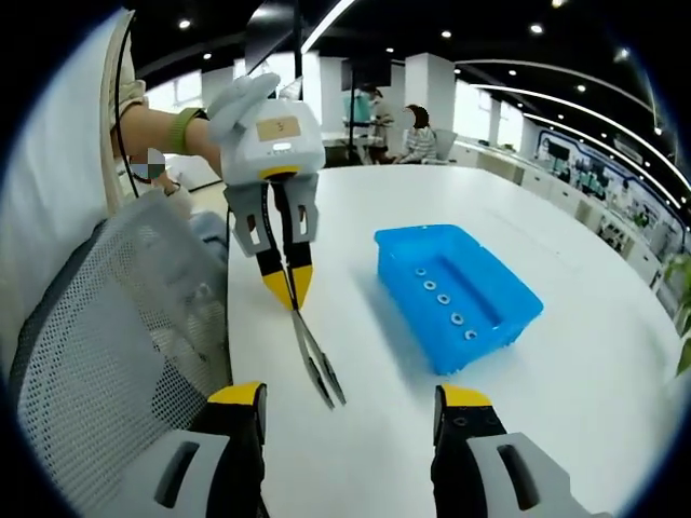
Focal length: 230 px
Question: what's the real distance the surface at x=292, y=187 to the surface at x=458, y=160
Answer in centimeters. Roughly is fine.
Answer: 348cm

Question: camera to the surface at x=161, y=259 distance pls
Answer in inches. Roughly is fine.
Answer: 8in

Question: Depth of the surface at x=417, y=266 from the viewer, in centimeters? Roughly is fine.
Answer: 29cm

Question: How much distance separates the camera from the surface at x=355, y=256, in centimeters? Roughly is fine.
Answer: 31cm

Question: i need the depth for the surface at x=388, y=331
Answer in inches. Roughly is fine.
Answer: 8in

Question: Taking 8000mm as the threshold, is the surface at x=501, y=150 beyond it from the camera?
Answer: no

